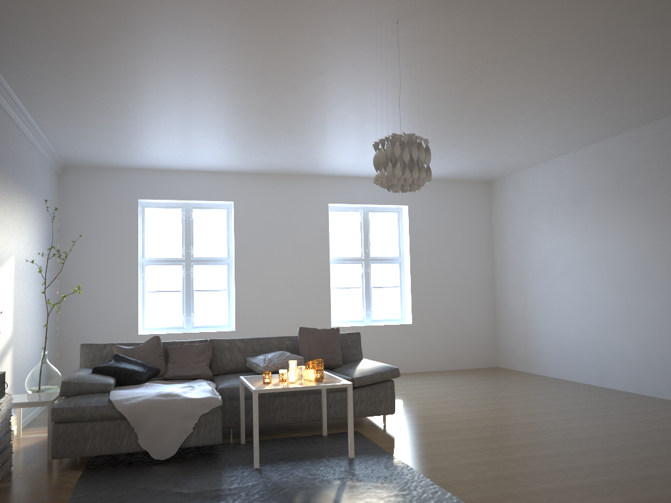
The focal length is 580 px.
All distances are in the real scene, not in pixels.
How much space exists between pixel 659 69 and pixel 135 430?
468 centimetres

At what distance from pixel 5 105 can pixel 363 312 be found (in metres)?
5.20

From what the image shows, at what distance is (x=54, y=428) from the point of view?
3.74 metres

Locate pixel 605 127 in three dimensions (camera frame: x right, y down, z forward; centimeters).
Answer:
(281, -139, 605)

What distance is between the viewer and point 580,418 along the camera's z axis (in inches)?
197

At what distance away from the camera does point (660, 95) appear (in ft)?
16.8

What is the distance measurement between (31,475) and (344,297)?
16.9 feet

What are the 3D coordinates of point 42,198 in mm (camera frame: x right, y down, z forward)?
(-3128, -661, 6197)

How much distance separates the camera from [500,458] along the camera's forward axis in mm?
3842

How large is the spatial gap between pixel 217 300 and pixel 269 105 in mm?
3476

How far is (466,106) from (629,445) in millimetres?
3072

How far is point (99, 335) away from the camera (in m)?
7.15

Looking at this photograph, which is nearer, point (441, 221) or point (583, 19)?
point (583, 19)

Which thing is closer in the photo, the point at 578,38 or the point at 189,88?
the point at 578,38

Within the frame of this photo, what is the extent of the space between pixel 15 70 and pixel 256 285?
13.5 feet

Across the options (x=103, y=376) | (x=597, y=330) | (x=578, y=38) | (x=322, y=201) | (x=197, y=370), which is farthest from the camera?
(x=322, y=201)

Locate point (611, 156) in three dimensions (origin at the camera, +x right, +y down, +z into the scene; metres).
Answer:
(3.07, -1.16, 6.46)

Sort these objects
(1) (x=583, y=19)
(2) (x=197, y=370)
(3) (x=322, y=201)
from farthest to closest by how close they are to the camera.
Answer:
(3) (x=322, y=201) → (2) (x=197, y=370) → (1) (x=583, y=19)

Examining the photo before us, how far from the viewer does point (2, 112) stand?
4.70m

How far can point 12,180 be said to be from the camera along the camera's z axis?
499 cm

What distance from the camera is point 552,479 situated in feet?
11.1

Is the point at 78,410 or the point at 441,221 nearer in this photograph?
the point at 78,410

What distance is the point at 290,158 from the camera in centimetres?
703
